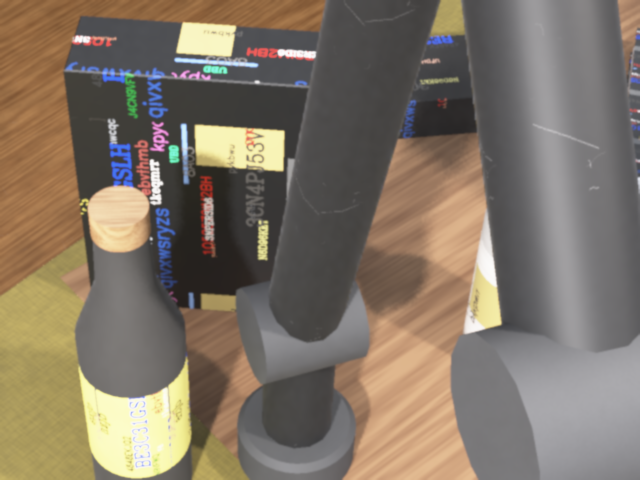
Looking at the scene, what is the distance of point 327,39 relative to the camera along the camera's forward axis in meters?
0.510

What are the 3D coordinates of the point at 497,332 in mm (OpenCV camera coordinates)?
(49, 26, 363)

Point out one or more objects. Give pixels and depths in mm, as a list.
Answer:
- bottle [132,350]: 684 mm

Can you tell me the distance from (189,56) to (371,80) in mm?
284

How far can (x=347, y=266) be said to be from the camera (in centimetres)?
64.4

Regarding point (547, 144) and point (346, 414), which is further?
point (346, 414)

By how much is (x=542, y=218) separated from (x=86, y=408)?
444 mm

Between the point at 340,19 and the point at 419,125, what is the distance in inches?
21.44

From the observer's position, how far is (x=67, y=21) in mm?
2364

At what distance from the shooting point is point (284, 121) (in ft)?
2.555

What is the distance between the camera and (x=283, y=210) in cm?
83.2

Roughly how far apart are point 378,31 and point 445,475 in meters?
0.404

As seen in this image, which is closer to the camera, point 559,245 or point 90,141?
point 559,245

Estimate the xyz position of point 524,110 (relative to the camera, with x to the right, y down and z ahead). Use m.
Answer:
(0.055, -0.035, 0.351)

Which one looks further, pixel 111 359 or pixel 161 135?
pixel 161 135

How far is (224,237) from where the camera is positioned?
85.2 cm

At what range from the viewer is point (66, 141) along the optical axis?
7.008 feet

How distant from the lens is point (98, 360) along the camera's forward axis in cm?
69.0
